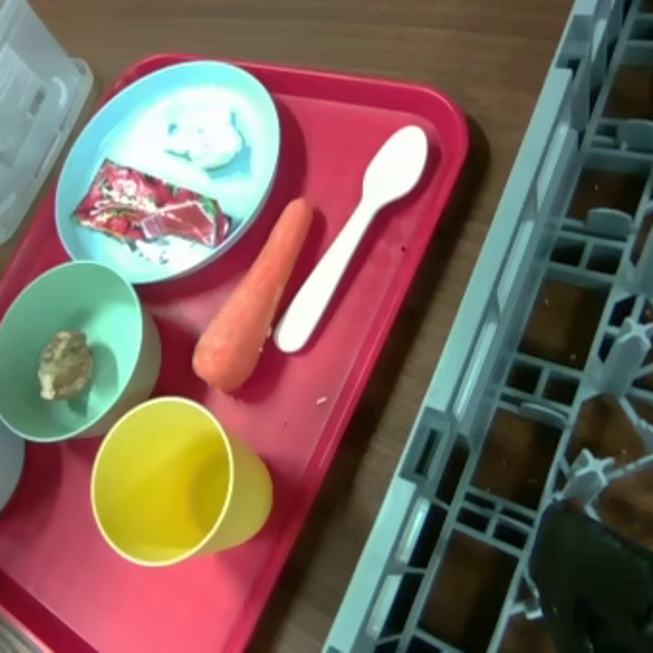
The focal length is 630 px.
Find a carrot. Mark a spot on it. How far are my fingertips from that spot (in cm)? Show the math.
Where the fingertips would meet: pixel (236, 535), depth ≈ 9.5 cm
Carrot: pixel (237, 333), depth ≈ 36.3 cm
Ahead = object depth - fingertip depth = 36.3 - 9.5 = 26.8 cm
Right of the fingertips ≈ 0.0 cm
Down from the fingertips ≈ -1.9 cm
Distance = sqrt(ahead^2 + right^2 + down^2) = sqrt(26.8^2 + 0.0^2 + (-1.9)^2) = 26.9 cm
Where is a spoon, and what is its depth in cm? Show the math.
Pixel: (394, 169)
Edges: (277, 347), (422, 129)
Size in pixels = sqrt((422 - 277)^2 + (347 - 129)^2) = 262 px
Physical size ≈ 16.0 cm
Distance from the camera = focal length * physical size / size in pixels = 630 * 16.0 / 262 = 38.5 cm
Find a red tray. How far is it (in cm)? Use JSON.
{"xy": [93, 604], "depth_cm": 37.1}
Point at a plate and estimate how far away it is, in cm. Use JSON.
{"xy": [121, 137], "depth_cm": 49.3}
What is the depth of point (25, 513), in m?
0.413
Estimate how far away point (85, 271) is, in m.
0.410
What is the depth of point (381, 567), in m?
0.226
